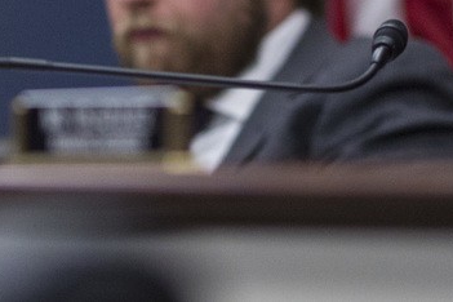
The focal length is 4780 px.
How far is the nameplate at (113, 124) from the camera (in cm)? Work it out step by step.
Edges: (11, 121), (193, 121)
Actual span ≈ 10.6 cm
Span in the image = 193 − 11 = 182 px
Depth = focal length × actual span / span in the image = 4780 × 10.6 / 182 = 278.4 cm
